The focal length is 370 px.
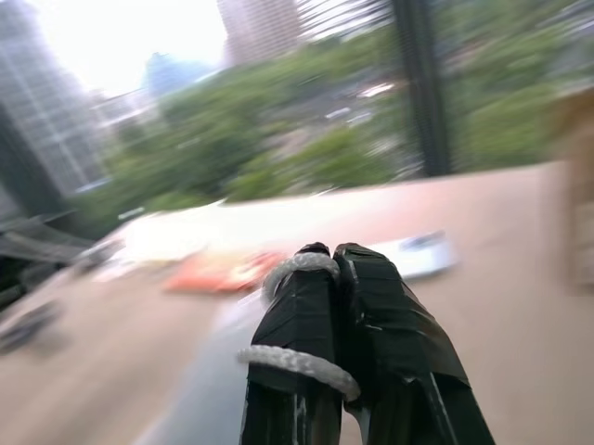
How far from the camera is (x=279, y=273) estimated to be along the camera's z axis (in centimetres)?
8.4

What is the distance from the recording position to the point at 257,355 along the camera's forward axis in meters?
0.061

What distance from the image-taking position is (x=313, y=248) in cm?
8.7

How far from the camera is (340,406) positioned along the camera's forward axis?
60 millimetres

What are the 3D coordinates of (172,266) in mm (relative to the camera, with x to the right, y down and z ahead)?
(-191, 69, 578)

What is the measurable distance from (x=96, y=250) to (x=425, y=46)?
0.898 meters

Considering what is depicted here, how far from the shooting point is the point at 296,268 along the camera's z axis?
0.080 m

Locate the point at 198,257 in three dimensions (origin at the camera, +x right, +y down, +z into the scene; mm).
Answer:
(-147, 53, 568)

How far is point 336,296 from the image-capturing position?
77mm

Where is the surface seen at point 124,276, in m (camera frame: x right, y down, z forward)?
(-0.283, 0.091, 0.614)

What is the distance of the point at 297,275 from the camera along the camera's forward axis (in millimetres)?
78

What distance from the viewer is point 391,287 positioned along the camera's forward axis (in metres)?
0.071

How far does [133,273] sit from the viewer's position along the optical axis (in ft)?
2.000
